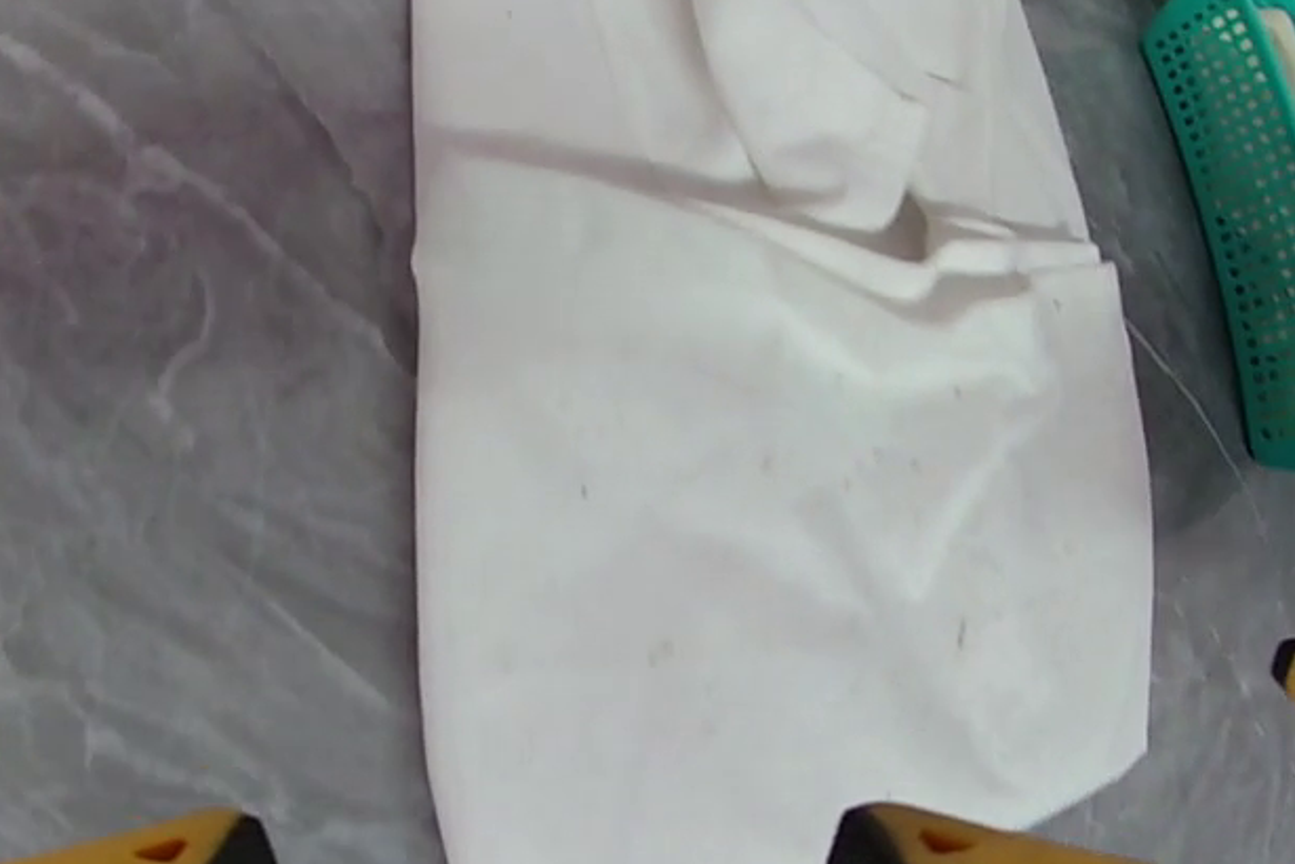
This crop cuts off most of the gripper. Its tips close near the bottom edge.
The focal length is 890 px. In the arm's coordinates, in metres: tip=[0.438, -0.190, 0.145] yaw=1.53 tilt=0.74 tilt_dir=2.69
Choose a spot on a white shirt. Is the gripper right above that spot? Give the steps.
White shirt: pixel (748, 454)
Spot straight below the gripper: (375, 697)
Offset right in the image ≈ 0.103 m
Offset up in the image ≈ 0.068 m
Image right, in the arm's axes = (cos(yaw), sin(yaw)) = (cos(1.53), sin(1.53)) = (0.041, 0.999)
Image up, in the arm's axes = (-sin(yaw), cos(yaw)) = (-0.999, 0.041)
Move = offset right × image right + offset up × image up = 0.103 × (0.041, 0.999) + 0.068 × (-0.999, 0.041) = (-0.064, 0.106) m
Target = tip + move = (0.438, -0.190) + (-0.064, 0.106) = (0.374, -0.084) m
Length of the move = √((-0.064)² + 0.106²) = 0.124 m
Lined up (within 0.02 m)? 0.124 ≥ 0.02, so no
